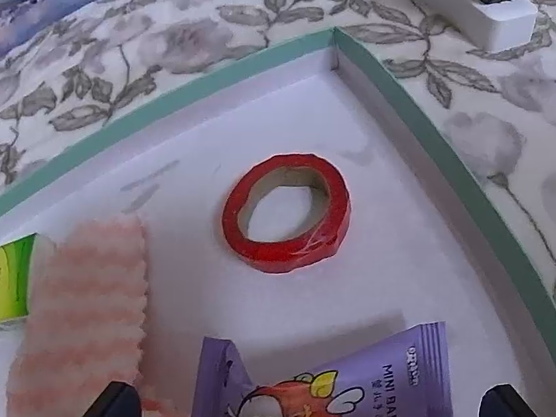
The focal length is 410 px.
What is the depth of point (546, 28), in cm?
22.2
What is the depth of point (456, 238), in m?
0.173
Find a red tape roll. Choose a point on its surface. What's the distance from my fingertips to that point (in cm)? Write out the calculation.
Where the fingertips would meet: at (309, 377), depth ≈ 12.9 cm
Red tape roll: at (300, 170), depth ≈ 18.2 cm
Forward = object depth − fingertip depth = 18.2 − 12.9 = 5.3 cm
Right of the fingertips ≈ -0.4 cm
Down from the fingertips ≈ -8.0 cm
Distance = √(forward² + right² + down²) = √(5.3² + (-0.4)² + (-8.0)²) = 9.6 cm
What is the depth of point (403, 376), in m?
0.128
